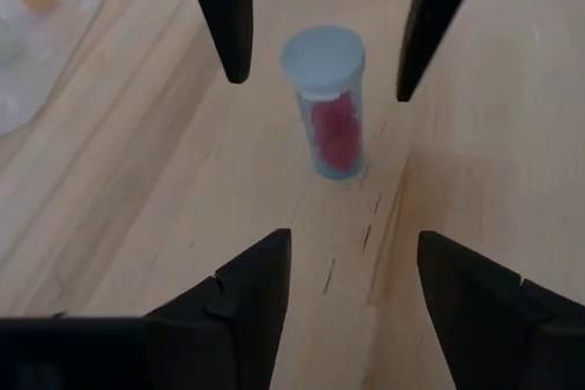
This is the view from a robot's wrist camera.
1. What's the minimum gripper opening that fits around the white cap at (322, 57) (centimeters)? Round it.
It's about 3 centimeters across.
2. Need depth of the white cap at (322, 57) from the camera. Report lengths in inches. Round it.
Approximately 5 inches.
